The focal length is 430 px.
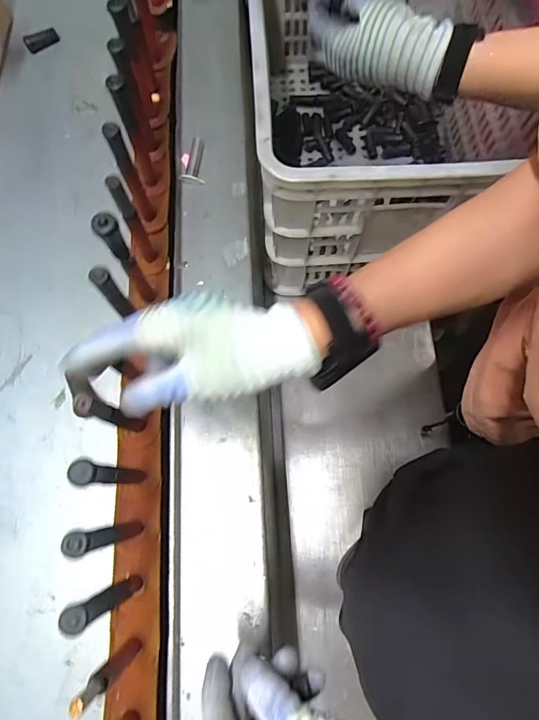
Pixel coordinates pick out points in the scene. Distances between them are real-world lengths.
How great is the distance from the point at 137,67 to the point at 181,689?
0.681 meters

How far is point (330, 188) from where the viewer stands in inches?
18.19

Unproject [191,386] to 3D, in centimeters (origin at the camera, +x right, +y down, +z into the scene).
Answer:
(-5.7, 1.9, 31.1)

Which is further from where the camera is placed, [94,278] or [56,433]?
[56,433]

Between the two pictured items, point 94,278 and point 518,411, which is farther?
point 518,411

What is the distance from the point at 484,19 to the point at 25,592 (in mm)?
908

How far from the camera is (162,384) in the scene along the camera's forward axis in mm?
312

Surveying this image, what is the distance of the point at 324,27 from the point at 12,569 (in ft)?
2.082

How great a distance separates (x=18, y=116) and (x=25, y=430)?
0.460m

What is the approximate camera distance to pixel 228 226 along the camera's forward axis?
1.805 ft

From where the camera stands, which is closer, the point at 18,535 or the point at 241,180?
the point at 18,535

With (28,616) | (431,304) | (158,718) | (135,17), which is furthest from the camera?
(135,17)

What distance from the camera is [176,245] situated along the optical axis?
0.539 meters

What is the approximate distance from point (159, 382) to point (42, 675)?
1.100 feet

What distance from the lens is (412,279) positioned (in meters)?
0.319

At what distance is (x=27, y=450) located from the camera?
471mm

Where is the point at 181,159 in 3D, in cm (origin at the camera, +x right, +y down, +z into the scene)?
(-12.0, -27.6, 58.6)

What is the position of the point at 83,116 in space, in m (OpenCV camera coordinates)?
(-0.265, -0.348, 0.609)

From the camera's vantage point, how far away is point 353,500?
62.1 centimetres

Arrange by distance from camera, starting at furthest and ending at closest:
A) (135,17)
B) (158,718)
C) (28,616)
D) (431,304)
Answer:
(135,17)
(28,616)
(158,718)
(431,304)

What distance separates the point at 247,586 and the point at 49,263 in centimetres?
45.4

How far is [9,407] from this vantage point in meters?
0.488

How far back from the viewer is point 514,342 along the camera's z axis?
0.404 metres
